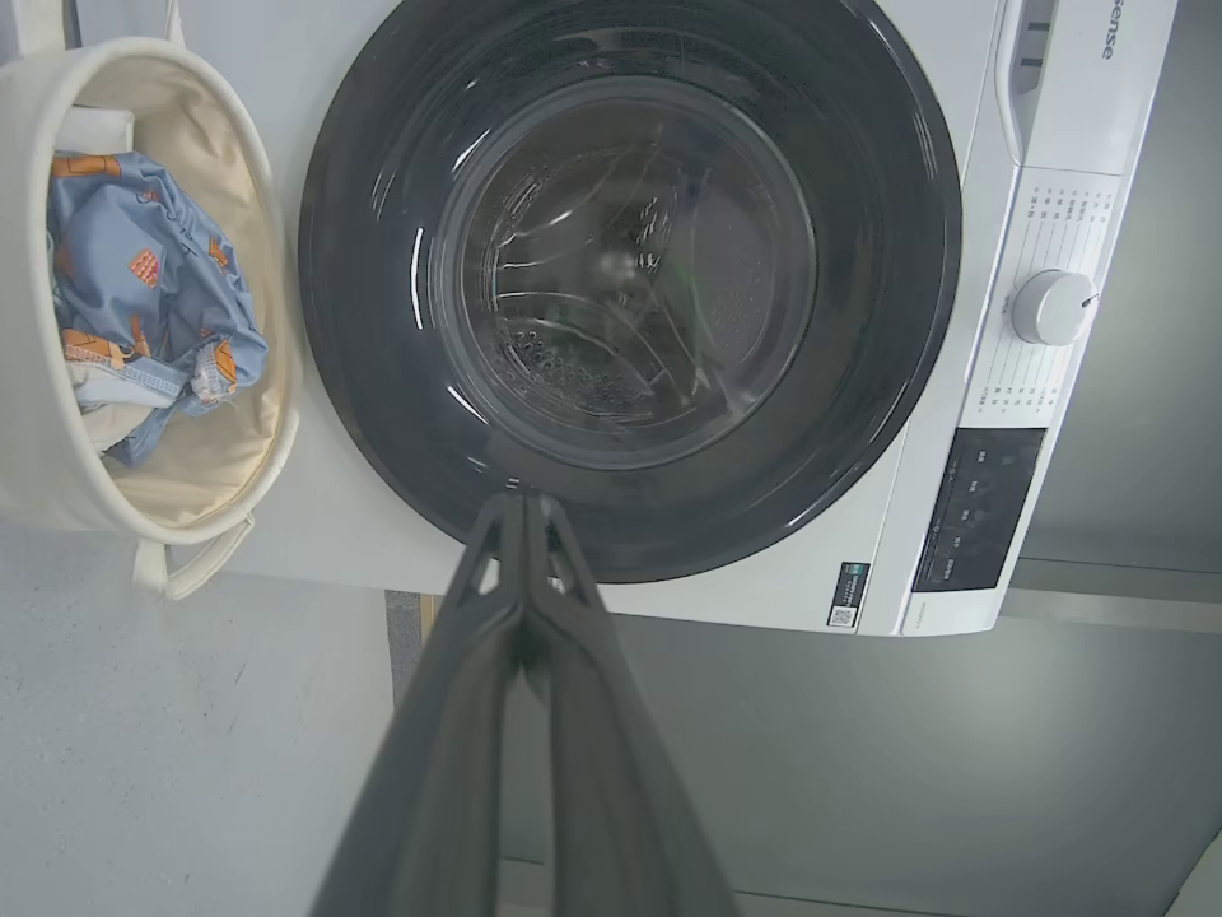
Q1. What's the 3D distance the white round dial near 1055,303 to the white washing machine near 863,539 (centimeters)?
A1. Somewhere around 22.0 cm.

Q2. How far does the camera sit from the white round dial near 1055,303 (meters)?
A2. Somewhere near 0.422 m.

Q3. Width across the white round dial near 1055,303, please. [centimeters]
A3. 5.3 cm wide.

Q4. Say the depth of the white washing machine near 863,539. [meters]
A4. The depth is 0.518 m.

